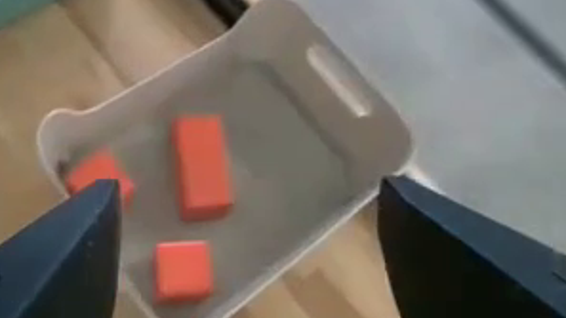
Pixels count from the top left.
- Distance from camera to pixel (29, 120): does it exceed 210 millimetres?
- Yep
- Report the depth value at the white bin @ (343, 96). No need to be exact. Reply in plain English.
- Roughly 415 millimetres from the viewpoint.
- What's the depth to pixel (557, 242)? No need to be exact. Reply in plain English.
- 1611 millimetres or so.
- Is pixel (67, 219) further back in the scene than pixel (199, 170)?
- Nope
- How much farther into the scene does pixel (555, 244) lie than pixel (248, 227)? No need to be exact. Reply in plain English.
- Approximately 1193 millimetres.
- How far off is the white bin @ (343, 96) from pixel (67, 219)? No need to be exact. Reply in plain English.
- Looks like 340 millimetres.
